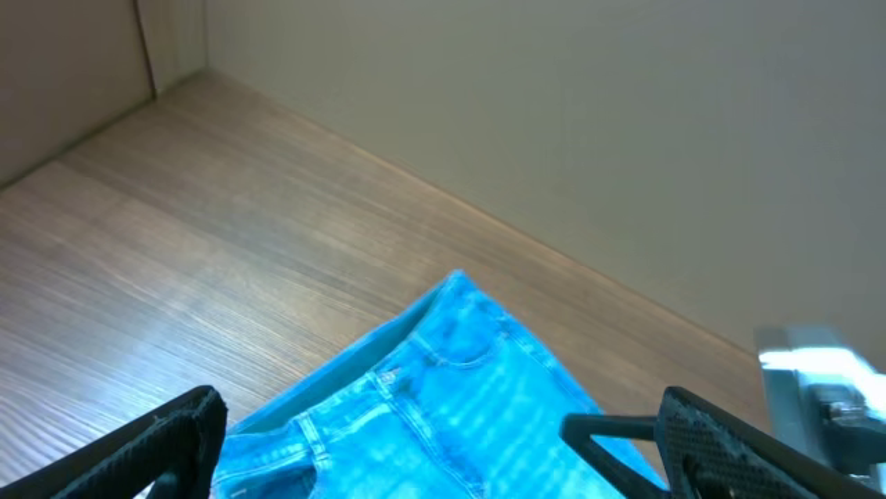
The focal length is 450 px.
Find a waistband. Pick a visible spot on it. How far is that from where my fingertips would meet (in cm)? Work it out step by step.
Where the fingertips would meet: at (439, 409), depth ≈ 9.5 cm
Waistband: at (450, 327), depth ≈ 58.4 cm
Ahead = object depth − fingertip depth = 58.4 − 9.5 = 48.9 cm
Right of the fingertips ≈ 1.0 cm
Down from the fingertips ≈ 6.6 cm
Straight-line distance = √(ahead² + right² + down²) = √(48.9² + 1.0² + 6.6²) = 49.4 cm
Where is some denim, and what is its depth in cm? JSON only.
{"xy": [422, 417], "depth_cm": 50.7}
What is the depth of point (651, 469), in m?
0.549
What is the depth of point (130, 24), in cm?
55.8
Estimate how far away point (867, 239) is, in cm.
51.8
